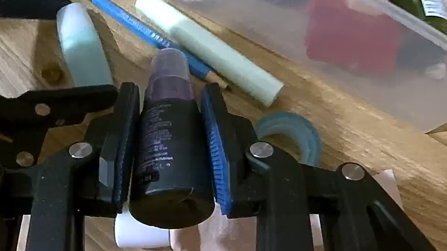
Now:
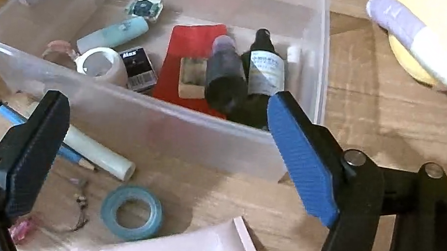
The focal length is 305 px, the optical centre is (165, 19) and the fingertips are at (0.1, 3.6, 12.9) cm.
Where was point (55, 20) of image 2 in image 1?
out of view
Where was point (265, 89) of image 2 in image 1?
[441, 12]
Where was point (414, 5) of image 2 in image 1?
out of view
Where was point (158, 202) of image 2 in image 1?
[317, 137]
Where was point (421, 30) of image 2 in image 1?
out of view
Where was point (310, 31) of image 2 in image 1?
out of view
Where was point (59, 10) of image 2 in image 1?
out of view
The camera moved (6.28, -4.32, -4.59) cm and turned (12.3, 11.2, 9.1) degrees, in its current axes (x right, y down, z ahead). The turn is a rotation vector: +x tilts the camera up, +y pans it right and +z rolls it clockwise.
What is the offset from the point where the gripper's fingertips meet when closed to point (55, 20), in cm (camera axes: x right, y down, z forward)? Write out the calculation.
In image 1: out of view, so can't triangulate
Depth ≈ 30.2 cm
Right of the camera ≈ -11.5 cm
Down from the camera ≈ 0.1 cm
From the fingertips = (right, down, depth) − fingertips = (-11.5, 0.1, 30.2) − (0.1, 3.6, 12.9) = (-11.6, -3.5, 17.3) cm
Is that point where the fingertips would close? no
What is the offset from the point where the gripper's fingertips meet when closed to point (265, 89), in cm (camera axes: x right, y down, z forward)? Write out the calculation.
In image 1: (441, 12)
Lens distortion: too large to triangulate
Depth ≈ 19.3 cm
Right of the camera ≈ 6.7 cm
Down from the camera ≈ 4.7 cm
From the fingertips = (right, down, depth) − fingertips = (6.7, 4.7, 19.3) − (0.1, 3.6, 12.9) = (6.6, 1.1, 6.4) cm
Is that point where the fingertips would close? no
